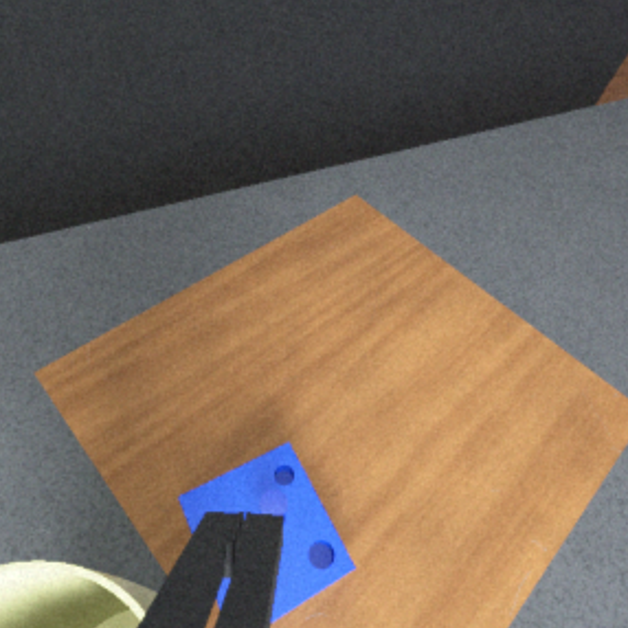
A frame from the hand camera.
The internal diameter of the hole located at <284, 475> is 1.2 cm.
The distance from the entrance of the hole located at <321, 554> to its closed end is 1.0 cm.
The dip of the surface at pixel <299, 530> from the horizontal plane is 0 degrees.
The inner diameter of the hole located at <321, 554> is 1.4 cm.
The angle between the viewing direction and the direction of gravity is 37 degrees.
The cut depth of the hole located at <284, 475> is 1.2 cm.
